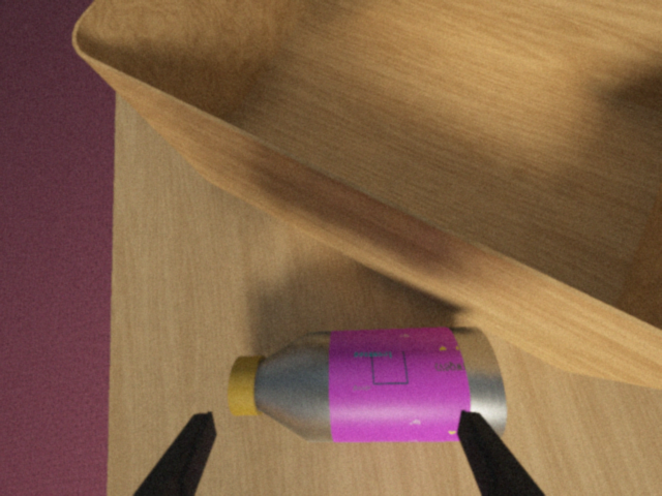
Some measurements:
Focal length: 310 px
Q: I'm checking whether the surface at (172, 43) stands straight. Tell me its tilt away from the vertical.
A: 0 degrees.
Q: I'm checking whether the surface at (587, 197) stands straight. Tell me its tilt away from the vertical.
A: 90 degrees.
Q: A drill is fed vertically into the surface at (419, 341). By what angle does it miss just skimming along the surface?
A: 40 degrees.
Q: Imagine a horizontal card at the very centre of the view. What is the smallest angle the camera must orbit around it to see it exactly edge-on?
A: 74 degrees.
